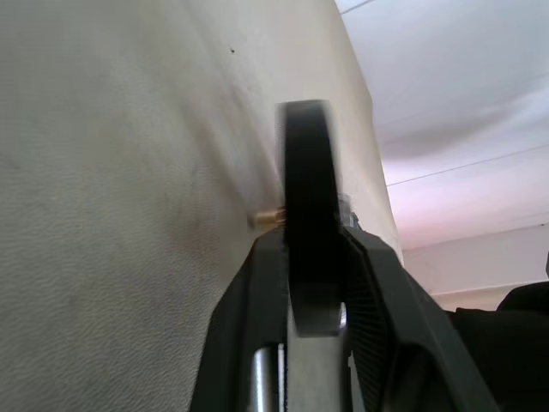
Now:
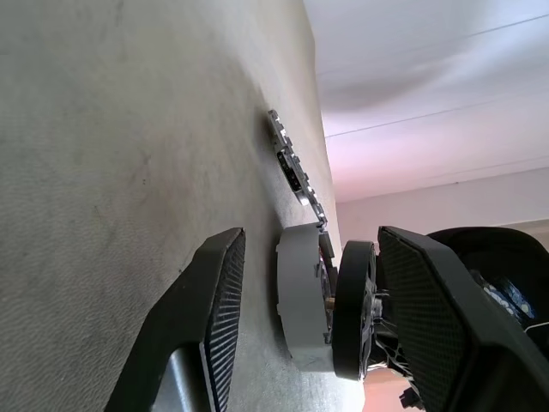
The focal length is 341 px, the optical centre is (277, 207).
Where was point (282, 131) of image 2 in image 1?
[347, 211]
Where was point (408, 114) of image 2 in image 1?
[477, 157]
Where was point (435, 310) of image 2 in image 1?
on the gripper
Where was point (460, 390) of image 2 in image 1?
on the gripper
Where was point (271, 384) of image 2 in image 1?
out of view
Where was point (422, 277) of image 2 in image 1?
on the gripper
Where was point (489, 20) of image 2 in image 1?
out of view
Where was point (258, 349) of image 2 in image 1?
out of view
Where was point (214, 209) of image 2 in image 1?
hidden
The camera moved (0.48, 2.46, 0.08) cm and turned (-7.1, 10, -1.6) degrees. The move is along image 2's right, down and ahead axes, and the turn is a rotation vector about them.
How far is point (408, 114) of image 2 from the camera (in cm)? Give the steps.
In image 1: (477, 157)
Lens distortion: small
Without the rotation = (477, 157) rotated by (7.1, -10, 1.6) degrees = (409, 123)
Shift in y = 123 - 114 = 9 px, too small to triangulate
Depth ~ 86.6 cm
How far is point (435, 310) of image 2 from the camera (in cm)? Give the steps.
In image 1: it moves with the camera, so can't triangulate
Depth ~ 6.9 cm
